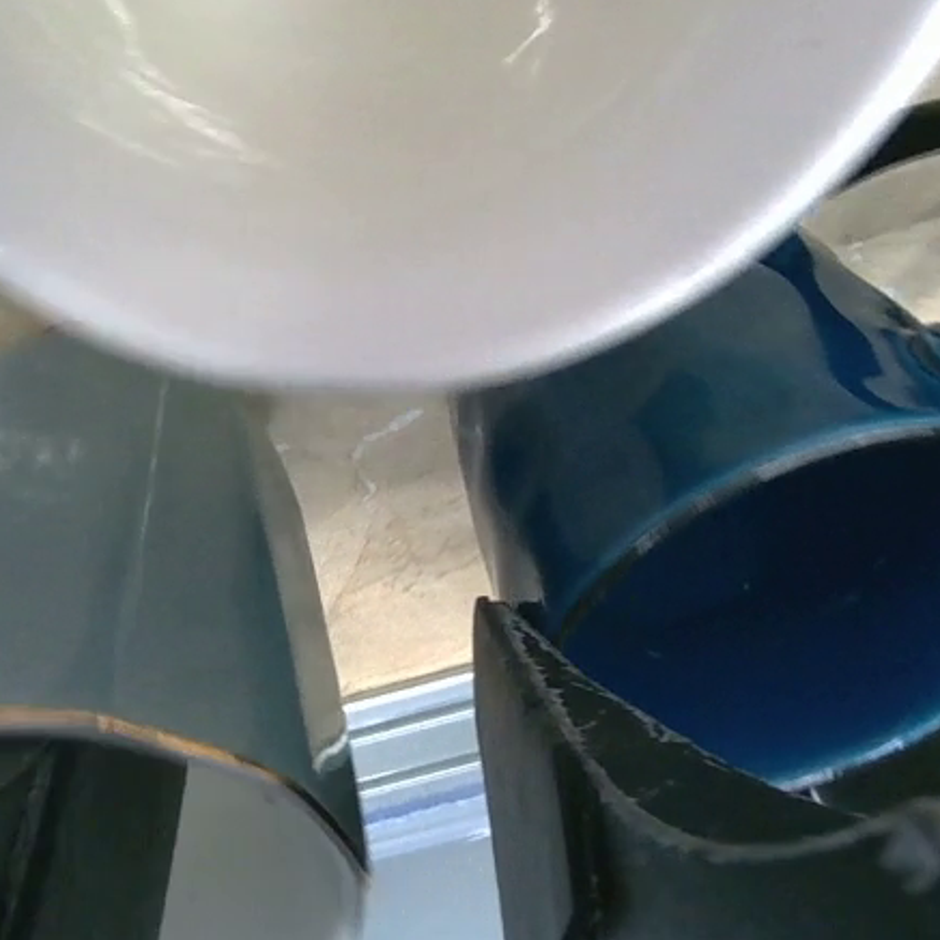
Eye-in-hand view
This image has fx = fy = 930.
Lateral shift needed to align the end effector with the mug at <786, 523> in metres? 0.085 metres to the right
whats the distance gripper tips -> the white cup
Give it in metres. 0.077 metres
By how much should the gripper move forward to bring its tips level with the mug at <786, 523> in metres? 0.028 metres
